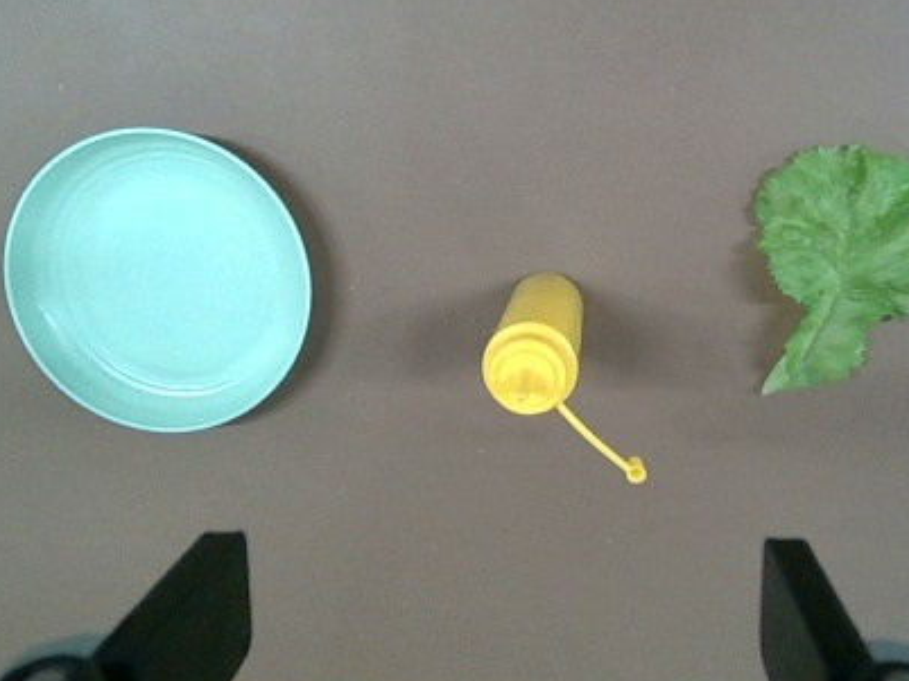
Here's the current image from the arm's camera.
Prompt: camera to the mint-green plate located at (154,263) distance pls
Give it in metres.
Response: 0.572 m.

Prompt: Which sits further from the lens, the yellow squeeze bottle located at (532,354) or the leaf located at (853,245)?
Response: The leaf sits farther back.

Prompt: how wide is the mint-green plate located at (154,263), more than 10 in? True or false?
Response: false

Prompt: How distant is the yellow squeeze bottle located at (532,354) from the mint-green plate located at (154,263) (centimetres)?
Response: Somewhere around 29.6 cm.

